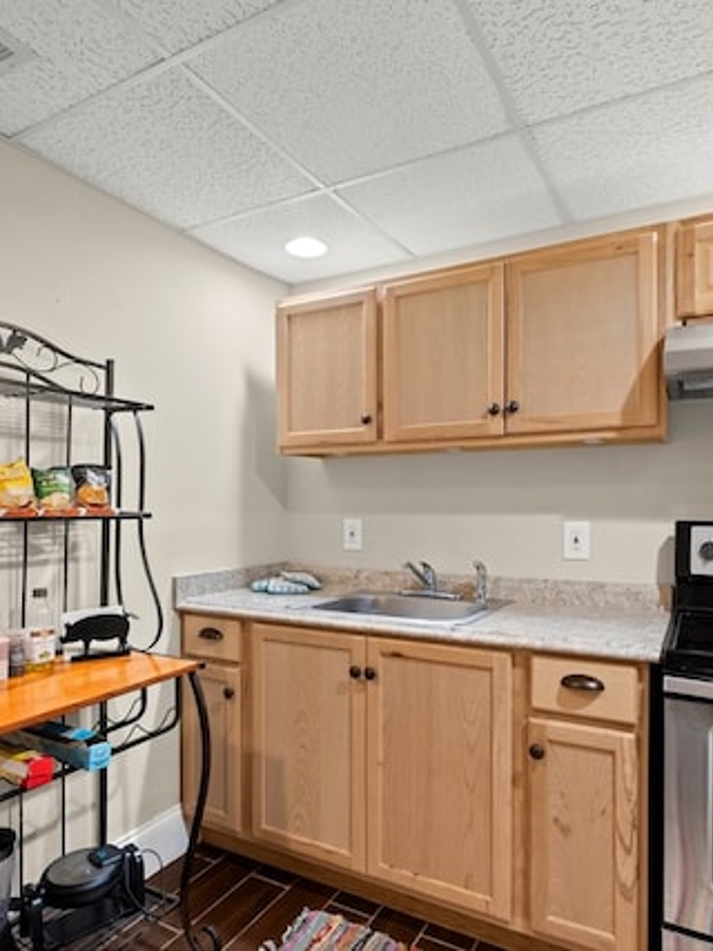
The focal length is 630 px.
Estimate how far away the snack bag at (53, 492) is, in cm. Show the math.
Opposite edges: (53, 466), (53, 512)
True span ≈ 12.0 cm
Span in the image = 512 - 466 = 46 px
Depth = focal length × true span / span in the image = 630 × 12.0 / 46 = 164.3 cm
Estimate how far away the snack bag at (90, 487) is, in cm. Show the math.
Opposite edges: (92, 464), (92, 510)
True span ≈ 12.9 cm
Span in the image = 510 - 464 = 46 px
Depth = focal length × true span / span in the image = 630 × 12.9 / 46 = 176.7 cm
